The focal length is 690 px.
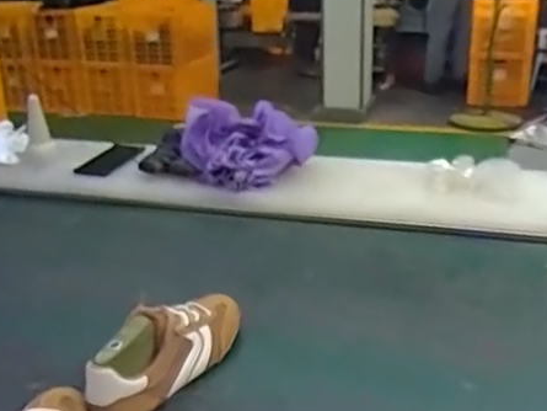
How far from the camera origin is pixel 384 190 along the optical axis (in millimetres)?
1248

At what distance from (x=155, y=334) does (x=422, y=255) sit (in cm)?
50.8

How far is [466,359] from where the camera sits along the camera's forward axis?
0.865 meters

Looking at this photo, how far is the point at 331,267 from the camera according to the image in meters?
1.124

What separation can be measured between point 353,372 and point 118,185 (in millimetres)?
712

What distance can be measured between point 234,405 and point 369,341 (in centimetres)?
21.5

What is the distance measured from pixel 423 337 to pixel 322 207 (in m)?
0.405

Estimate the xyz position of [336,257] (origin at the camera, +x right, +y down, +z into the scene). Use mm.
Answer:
(104, 87, 1147)

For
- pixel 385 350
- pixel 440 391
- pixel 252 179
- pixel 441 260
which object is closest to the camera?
pixel 440 391

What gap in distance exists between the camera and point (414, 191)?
48.54 inches

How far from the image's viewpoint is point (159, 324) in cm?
78.6

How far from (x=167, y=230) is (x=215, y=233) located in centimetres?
8.3

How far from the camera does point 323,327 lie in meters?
0.932

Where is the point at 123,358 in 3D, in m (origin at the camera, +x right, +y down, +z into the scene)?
(-0.162, 0.166, 0.750)

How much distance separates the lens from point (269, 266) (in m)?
1.142

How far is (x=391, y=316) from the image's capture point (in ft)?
3.188

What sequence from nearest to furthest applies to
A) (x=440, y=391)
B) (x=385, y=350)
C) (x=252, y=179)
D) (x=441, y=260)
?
(x=440, y=391), (x=385, y=350), (x=441, y=260), (x=252, y=179)

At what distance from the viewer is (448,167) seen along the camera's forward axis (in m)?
1.252

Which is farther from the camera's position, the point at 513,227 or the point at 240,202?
the point at 240,202

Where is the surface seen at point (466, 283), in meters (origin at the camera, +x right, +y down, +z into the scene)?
(0.291, 0.118, 1.037)

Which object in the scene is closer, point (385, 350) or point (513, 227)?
point (385, 350)

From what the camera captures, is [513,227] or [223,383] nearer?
[223,383]

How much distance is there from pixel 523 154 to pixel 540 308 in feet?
2.521
